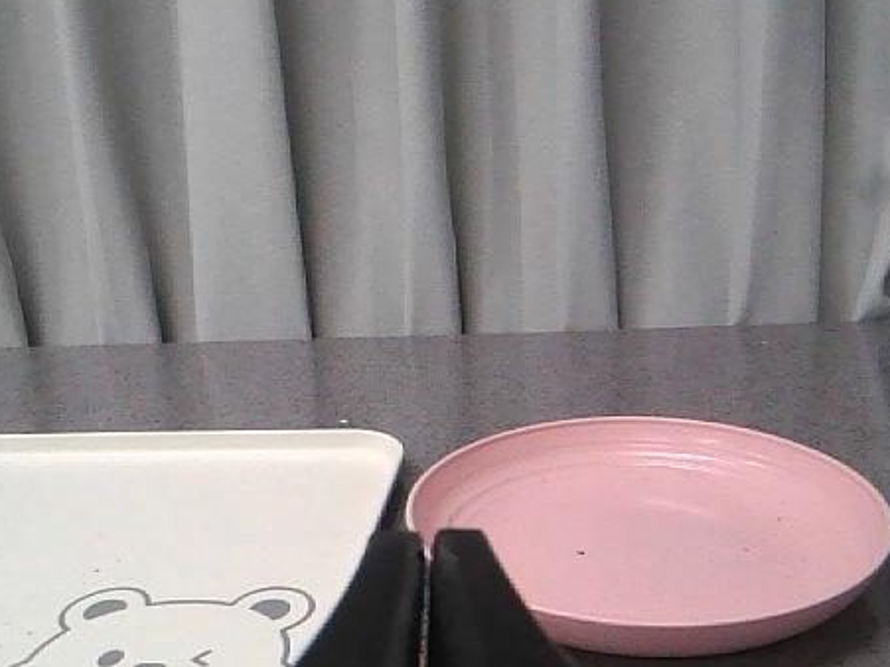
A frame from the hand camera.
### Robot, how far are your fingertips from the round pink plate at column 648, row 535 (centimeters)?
33.2 centimeters, roughly.

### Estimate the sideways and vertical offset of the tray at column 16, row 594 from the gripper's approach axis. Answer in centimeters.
In the tool frame, pointing the fingers straight at the tray at column 16, row 594 calls for a shift of 17.5 centimeters to the left and 17.7 centimeters down.

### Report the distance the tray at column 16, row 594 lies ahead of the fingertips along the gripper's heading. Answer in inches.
10.2 inches more.

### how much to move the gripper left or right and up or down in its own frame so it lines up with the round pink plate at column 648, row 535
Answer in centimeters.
You'd move 10.1 centimeters to the right and 15.8 centimeters down.

